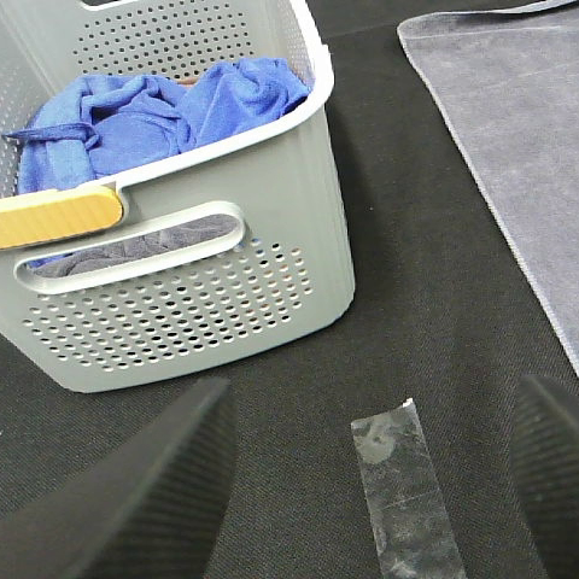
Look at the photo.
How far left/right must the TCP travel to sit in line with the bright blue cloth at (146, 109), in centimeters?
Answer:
18.1 cm to the left
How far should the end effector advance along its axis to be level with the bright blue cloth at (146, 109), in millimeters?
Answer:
411 mm
